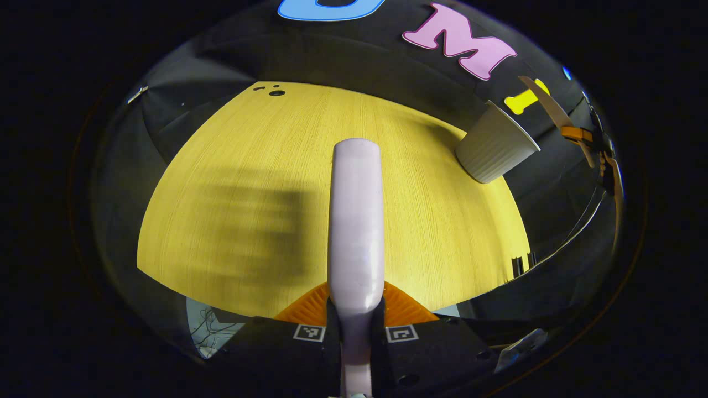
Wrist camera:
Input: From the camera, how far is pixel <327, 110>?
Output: Estimated at 428 mm.
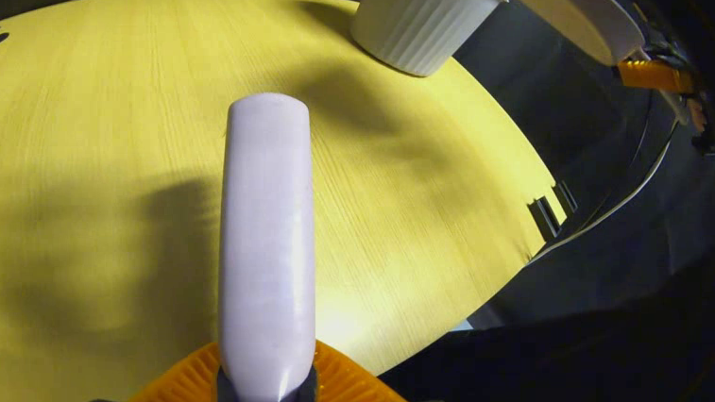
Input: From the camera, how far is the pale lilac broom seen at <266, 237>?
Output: Estimated at 109 mm.
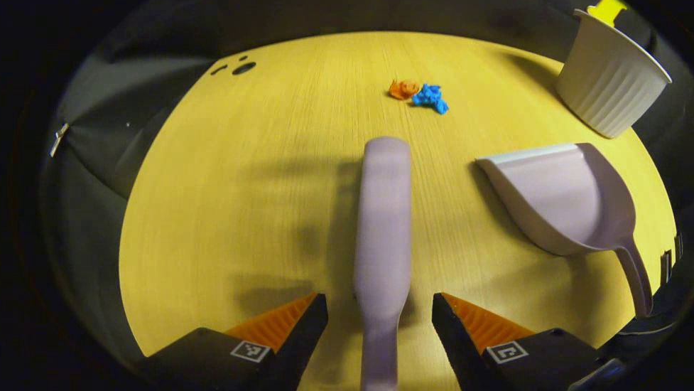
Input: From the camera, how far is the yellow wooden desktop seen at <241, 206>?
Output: Estimated at 212 mm.
